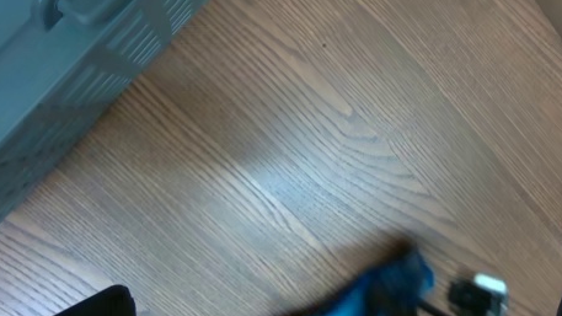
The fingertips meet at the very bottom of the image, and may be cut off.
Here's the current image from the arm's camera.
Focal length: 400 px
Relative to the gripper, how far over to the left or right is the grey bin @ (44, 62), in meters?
0.120 to the left
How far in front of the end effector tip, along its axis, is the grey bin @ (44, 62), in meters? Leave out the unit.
0.093
